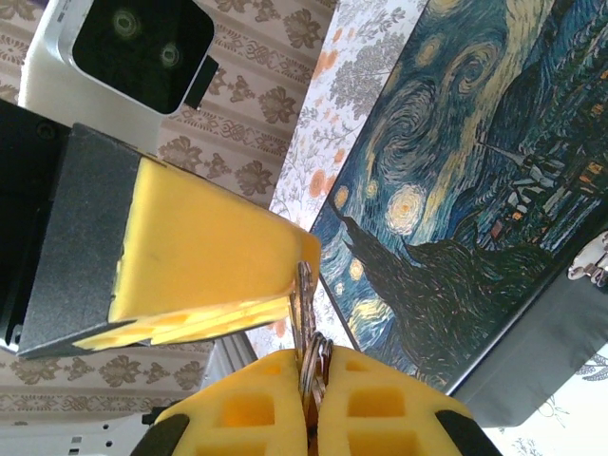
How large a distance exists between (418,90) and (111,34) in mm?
174

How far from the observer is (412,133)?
0.226m

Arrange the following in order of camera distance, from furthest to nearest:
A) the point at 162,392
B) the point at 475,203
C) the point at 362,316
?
the point at 162,392 → the point at 362,316 → the point at 475,203

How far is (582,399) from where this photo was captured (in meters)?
0.192

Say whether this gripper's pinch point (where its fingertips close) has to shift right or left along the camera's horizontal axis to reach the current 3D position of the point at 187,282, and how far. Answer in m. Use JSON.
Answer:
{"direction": "left", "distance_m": 0.025}

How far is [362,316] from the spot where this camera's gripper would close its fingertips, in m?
0.140

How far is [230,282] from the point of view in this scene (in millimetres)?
76

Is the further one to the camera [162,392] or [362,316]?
[162,392]

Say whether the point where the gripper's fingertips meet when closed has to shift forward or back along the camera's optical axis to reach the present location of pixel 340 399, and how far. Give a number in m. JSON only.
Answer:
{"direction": "back", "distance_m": 0.026}

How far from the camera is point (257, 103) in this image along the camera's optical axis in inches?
26.40

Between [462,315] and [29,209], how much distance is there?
0.168 m

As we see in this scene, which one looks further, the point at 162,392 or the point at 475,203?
the point at 162,392

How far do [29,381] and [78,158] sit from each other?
29.95 inches

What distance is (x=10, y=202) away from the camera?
101 millimetres

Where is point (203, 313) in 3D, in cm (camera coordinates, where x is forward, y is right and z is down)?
(7.7, -2.2, 1.8)

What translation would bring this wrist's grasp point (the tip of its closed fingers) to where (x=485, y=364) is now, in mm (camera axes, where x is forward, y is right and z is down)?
(63, 75, 22)

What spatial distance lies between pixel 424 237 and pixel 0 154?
178 mm

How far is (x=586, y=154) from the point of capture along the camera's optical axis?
0.136m

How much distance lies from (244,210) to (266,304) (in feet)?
0.073

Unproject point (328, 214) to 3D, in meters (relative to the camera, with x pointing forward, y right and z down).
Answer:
(0.294, 0.017, -0.011)

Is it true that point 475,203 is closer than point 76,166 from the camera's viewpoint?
No

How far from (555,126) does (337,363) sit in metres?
0.136

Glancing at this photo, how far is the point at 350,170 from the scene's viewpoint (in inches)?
11.03

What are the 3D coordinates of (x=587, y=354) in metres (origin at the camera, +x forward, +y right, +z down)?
(0.189, 0.145, 0.066)

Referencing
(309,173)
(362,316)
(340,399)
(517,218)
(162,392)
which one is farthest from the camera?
(162,392)

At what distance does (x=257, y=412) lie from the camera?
0.236 feet

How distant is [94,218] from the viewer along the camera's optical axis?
3.09 inches
